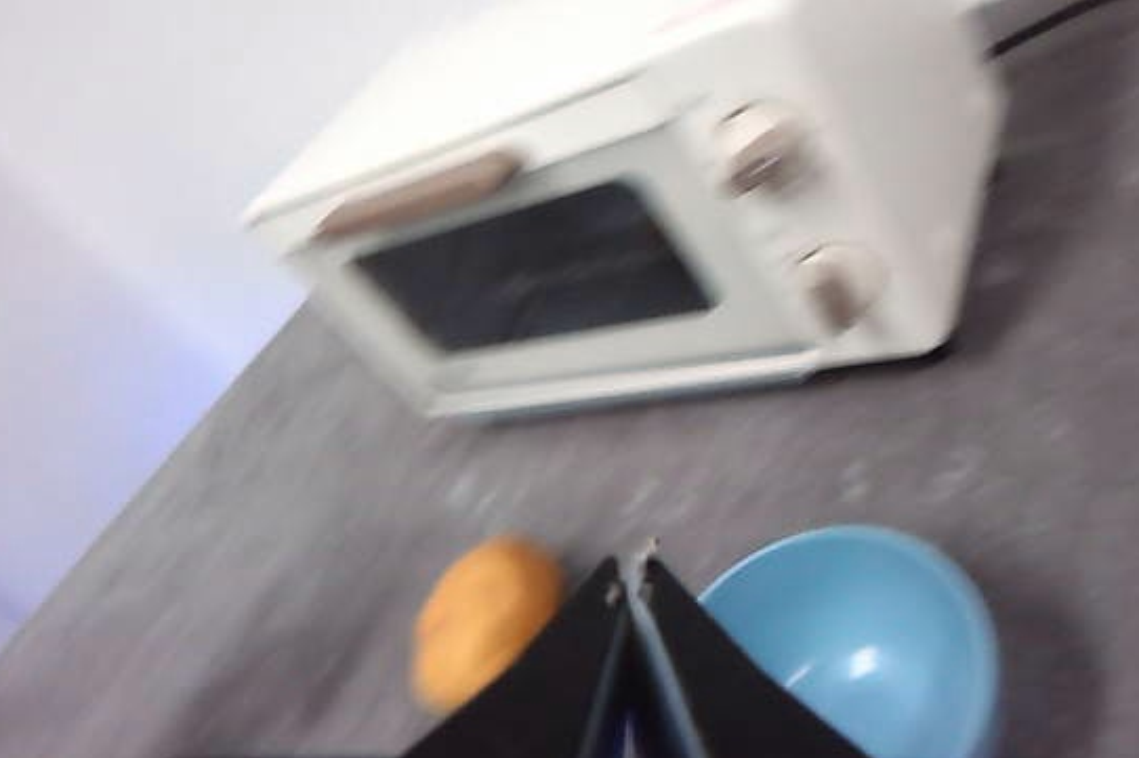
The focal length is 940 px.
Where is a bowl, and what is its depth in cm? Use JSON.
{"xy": [854, 641], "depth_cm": 37.0}
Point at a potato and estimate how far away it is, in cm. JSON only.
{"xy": [484, 620], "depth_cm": 43.6}
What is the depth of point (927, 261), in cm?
42.3
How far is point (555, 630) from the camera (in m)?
0.106
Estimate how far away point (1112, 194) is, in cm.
49.0
